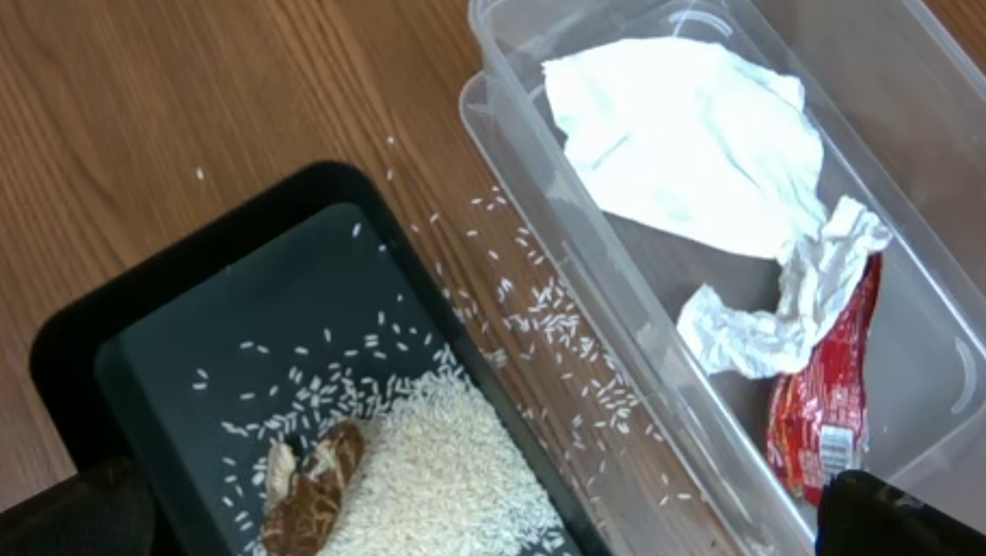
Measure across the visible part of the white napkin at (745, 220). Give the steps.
Real size ≈ 19.4 cm
Opposite edges: (634, 39), (818, 340)
Size in the image = √((818 − 634)² + (340 − 39)²) = 353 px
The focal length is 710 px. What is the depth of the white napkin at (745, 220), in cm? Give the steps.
Depth = focal length × real size ÷ size in the image = 710 × 19.4 ÷ 353 = 39.0 cm
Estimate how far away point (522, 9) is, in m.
0.338
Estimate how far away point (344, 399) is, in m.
0.370
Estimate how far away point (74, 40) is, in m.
0.421
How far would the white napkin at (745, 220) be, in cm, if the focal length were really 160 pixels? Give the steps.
Depth = focal length × real size ÷ size in the image = 160 × 19.4 ÷ 353 = 8.8 cm
